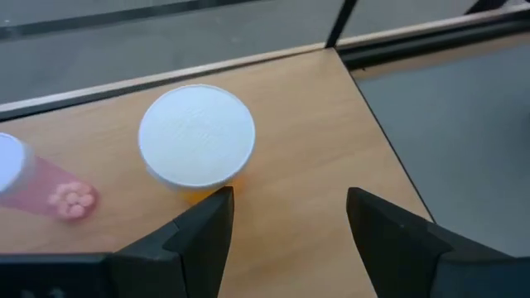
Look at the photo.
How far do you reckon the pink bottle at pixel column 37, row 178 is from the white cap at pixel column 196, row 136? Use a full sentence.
The white cap at pixel column 196, row 136 lies at a distance from the pink bottle at pixel column 37, row 178 of about 0.070 m.
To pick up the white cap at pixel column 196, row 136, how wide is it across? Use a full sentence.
The white cap at pixel column 196, row 136 has a width of 0.047 m.
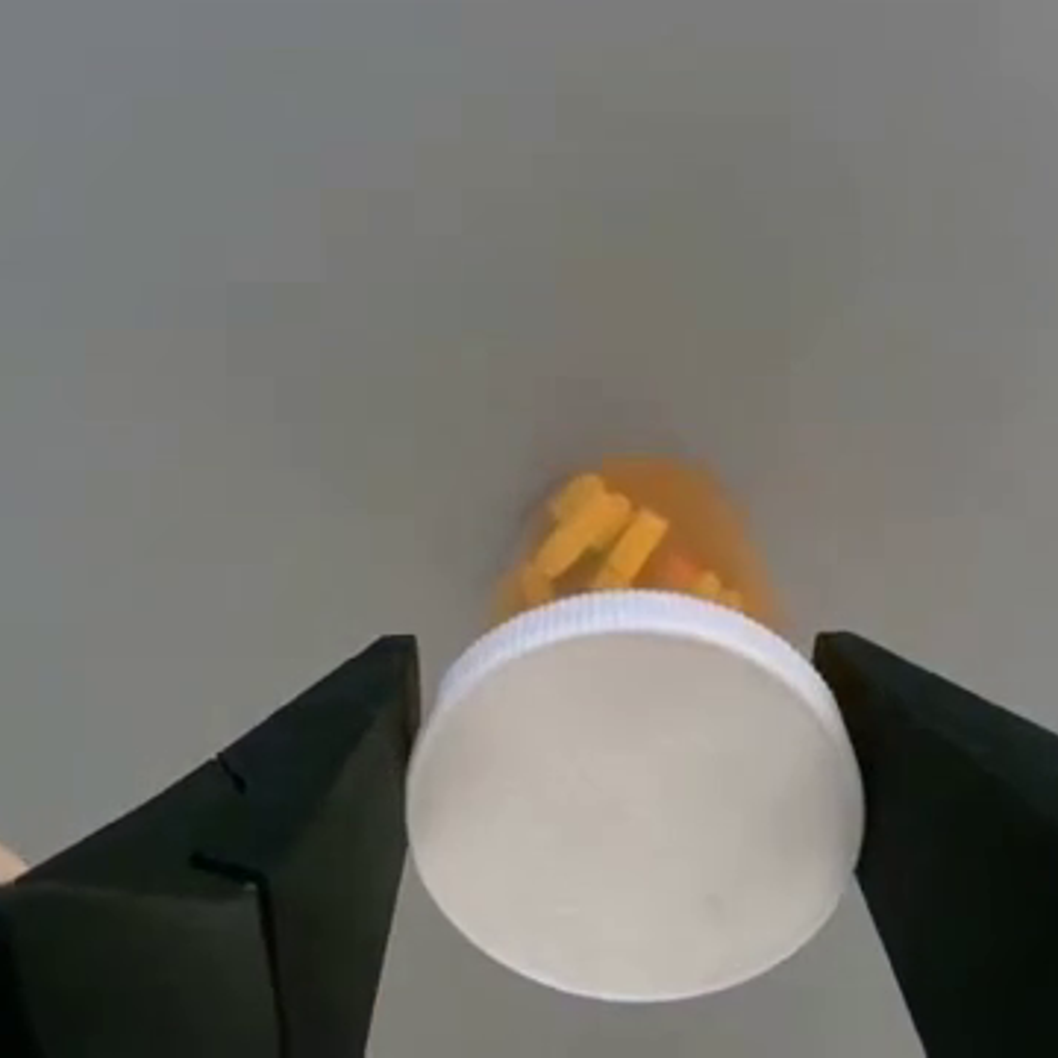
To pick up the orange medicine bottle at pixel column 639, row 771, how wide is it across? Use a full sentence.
The orange medicine bottle at pixel column 639, row 771 has a width of 0.042 m.
